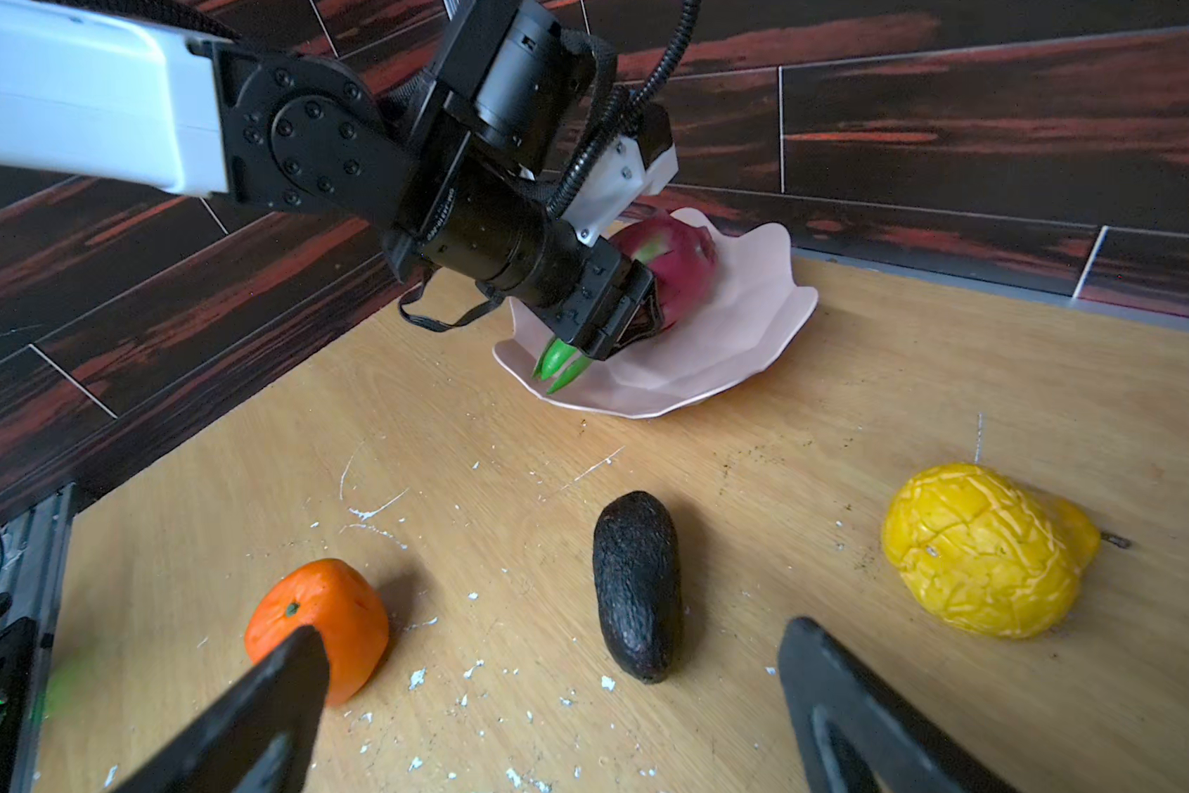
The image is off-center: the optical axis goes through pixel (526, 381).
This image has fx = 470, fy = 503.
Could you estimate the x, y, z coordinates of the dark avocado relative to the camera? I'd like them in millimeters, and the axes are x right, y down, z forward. 51, 87, 248
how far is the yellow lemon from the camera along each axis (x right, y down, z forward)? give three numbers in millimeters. 190, 66, 197
